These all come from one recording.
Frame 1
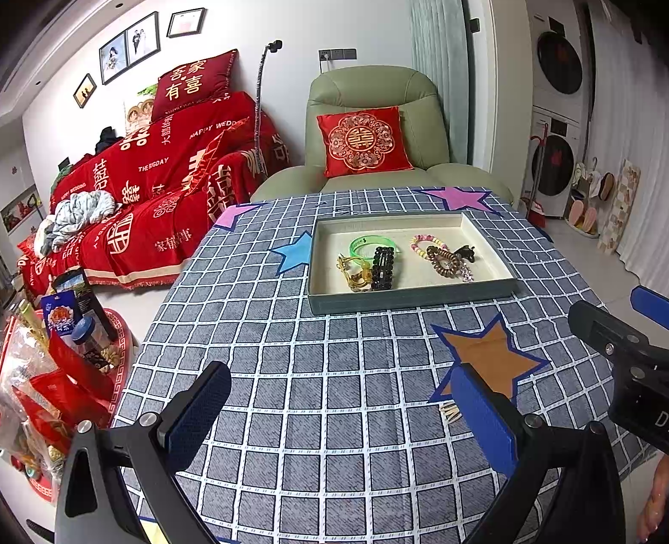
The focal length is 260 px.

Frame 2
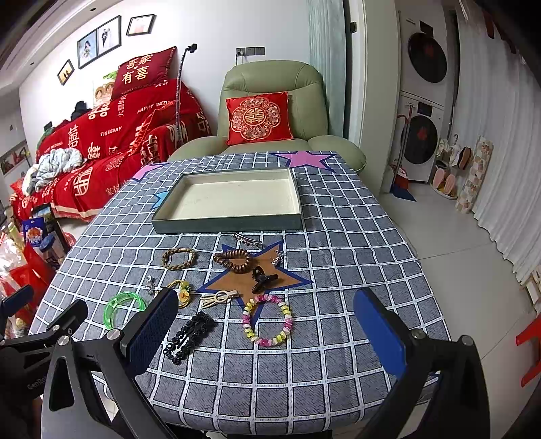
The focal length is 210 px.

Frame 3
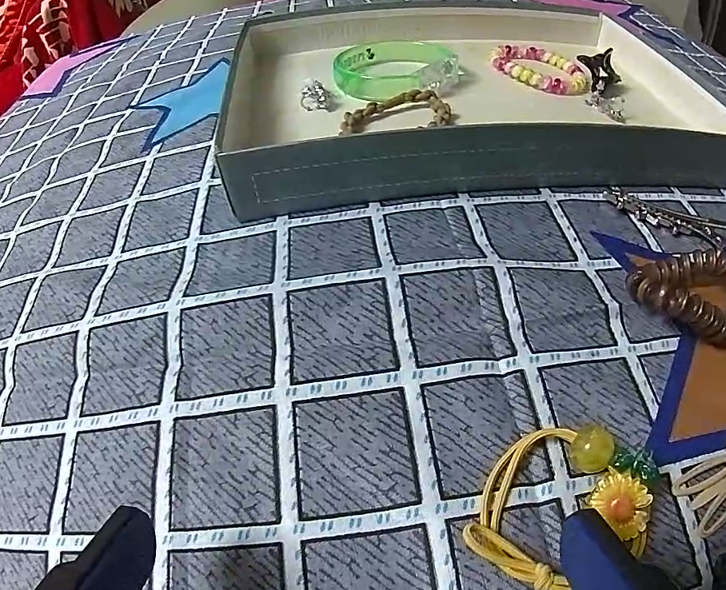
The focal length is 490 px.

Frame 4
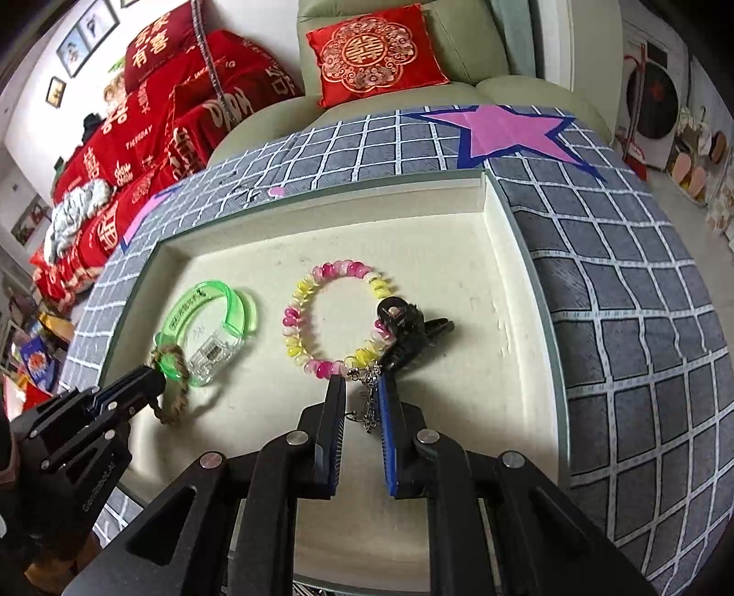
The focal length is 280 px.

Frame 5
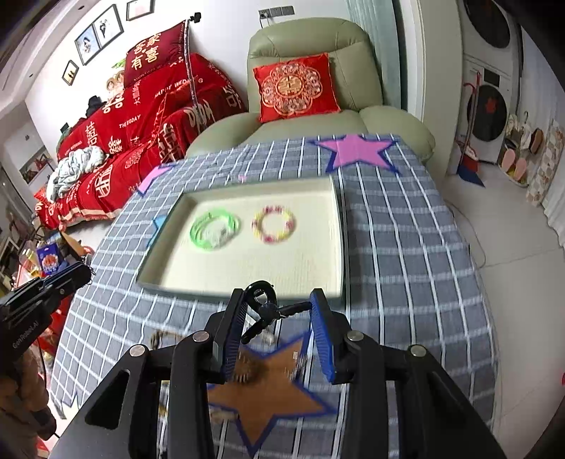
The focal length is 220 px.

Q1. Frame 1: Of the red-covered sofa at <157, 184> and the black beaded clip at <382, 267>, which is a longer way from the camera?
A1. The red-covered sofa

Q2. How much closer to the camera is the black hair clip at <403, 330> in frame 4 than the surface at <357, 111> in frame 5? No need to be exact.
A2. 81 centimetres

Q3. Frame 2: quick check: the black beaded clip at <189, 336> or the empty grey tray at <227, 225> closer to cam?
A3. The black beaded clip

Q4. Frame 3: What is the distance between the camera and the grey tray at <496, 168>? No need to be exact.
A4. Approx. 20 centimetres

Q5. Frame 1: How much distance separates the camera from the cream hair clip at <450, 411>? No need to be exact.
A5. Approx. 21 centimetres

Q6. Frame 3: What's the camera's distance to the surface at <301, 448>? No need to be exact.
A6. Approx. 14 centimetres

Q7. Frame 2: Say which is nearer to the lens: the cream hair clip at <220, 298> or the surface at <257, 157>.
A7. The cream hair clip at <220, 298>

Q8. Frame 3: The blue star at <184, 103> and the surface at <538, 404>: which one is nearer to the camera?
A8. The surface at <538, 404>

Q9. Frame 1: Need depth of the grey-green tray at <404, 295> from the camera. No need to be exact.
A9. Approx. 32 centimetres

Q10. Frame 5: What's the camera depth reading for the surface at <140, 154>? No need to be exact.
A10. Approx. 107 centimetres

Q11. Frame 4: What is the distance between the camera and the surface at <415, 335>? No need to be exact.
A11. Approx. 13 centimetres

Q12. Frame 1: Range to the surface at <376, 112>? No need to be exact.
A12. Approx. 114 centimetres

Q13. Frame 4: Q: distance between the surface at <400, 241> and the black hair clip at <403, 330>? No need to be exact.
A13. Approx. 7 centimetres

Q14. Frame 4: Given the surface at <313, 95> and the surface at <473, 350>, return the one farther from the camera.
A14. The surface at <313, 95>

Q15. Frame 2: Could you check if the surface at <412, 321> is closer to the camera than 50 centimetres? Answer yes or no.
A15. Yes

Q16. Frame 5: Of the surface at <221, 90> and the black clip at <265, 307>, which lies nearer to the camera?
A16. The black clip at <265, 307>

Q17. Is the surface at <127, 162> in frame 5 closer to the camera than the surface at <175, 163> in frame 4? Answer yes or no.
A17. No

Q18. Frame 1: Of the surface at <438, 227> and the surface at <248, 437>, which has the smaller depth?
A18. The surface at <248, 437>

